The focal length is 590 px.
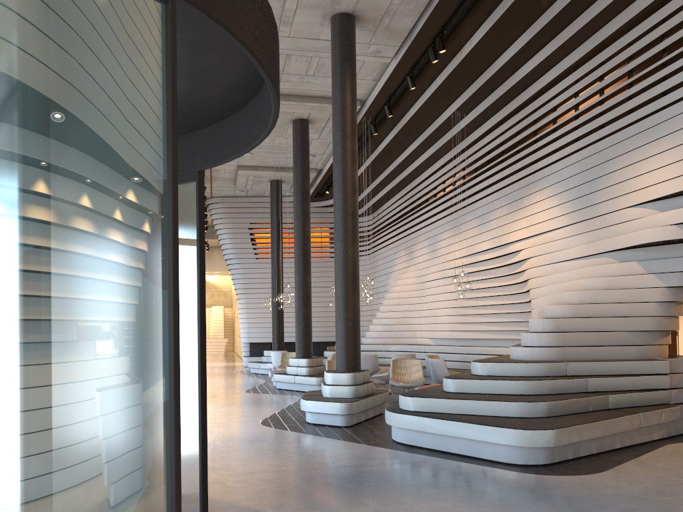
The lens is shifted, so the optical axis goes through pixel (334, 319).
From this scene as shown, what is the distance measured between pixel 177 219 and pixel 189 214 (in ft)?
7.80

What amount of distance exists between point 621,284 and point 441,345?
669 centimetres

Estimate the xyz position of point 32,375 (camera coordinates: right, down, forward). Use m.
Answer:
(-0.80, 0.15, 1.55)

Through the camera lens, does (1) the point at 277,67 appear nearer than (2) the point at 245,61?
Yes

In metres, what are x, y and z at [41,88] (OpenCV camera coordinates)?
(-0.79, -0.62, 1.58)

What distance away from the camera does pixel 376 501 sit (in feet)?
14.9

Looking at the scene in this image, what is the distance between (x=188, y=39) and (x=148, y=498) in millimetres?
2127

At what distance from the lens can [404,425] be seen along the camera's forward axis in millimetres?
6645

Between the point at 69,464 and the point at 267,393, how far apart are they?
1109cm

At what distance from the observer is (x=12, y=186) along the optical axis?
1.53 meters

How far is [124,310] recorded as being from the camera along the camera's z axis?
1736 mm

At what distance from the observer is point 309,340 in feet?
42.5

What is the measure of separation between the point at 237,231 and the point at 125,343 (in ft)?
65.4

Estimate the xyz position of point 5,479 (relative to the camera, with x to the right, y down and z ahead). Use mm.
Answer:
(-844, 410, 1506)

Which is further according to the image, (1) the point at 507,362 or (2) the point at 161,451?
(1) the point at 507,362

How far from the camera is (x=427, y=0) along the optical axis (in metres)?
8.38

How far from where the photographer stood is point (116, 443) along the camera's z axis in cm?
171

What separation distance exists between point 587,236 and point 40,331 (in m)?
8.37

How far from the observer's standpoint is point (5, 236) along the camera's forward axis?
4.98ft

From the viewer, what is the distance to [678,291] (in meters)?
7.30

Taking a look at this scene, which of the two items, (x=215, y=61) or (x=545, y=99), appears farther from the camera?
(x=545, y=99)

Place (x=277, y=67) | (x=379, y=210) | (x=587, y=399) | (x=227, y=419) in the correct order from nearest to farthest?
(x=277, y=67) → (x=587, y=399) → (x=227, y=419) → (x=379, y=210)

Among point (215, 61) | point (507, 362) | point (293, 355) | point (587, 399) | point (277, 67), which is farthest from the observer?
point (293, 355)
